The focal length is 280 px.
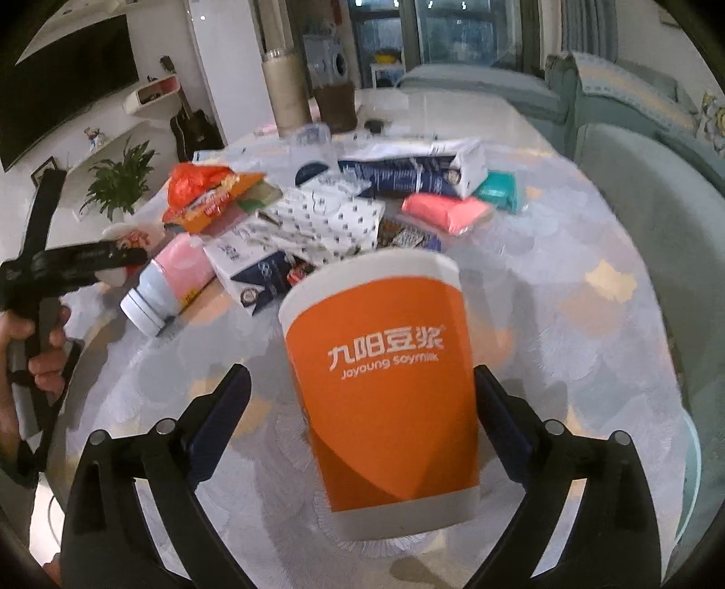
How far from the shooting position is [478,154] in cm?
18.6

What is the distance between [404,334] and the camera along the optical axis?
0.085m

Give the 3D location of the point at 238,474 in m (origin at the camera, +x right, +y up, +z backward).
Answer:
(-0.062, -0.090, -0.109)

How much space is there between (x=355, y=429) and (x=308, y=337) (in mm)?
35

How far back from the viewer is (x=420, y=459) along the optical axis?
68mm

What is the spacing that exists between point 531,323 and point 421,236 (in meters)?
0.092

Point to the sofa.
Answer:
(656, 217)

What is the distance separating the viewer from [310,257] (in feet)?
0.525

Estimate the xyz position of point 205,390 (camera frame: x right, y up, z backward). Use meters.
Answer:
(-0.095, -0.058, -0.142)

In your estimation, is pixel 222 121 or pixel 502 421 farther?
pixel 222 121

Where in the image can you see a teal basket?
(691,480)

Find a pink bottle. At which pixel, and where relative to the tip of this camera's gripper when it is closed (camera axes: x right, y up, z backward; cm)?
(169,281), offset (-13.9, 4.6, -3.6)

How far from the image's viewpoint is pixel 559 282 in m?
0.162

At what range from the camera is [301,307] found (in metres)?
0.099

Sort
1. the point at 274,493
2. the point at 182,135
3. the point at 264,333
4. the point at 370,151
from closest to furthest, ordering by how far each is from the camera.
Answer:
the point at 274,493, the point at 264,333, the point at 370,151, the point at 182,135

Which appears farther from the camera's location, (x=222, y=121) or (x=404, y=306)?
(x=222, y=121)

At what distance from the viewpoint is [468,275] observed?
177 millimetres

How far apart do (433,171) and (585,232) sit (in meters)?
0.157

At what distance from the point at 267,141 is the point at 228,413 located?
52.2 cm

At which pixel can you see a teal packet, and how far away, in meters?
[498,190], 0.209 meters

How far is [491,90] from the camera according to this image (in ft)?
2.481

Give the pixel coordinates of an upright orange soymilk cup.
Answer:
[385,389]

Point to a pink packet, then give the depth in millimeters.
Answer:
[444,212], 196 millimeters
